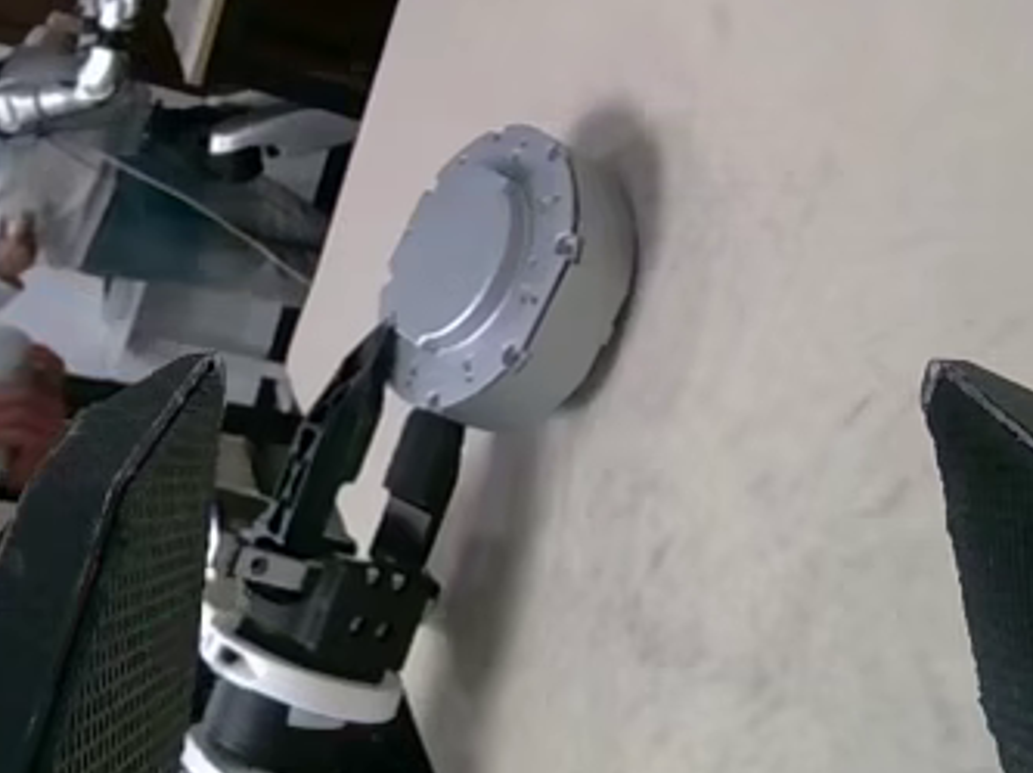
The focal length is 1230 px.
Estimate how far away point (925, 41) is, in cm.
26.4
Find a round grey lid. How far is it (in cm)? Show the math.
Position in the image: (488, 249)
Edge pixels: (410, 400), (545, 138)
Size in the image = √((545 − 410)² + (400 − 138)²) = 295 px
Physical size ≈ 9.2 cm
Depth = focal length × physical size ÷ size in the image = 1230 × 9.2 ÷ 295 = 38.4 cm
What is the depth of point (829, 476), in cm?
25.6
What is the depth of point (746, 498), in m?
0.281
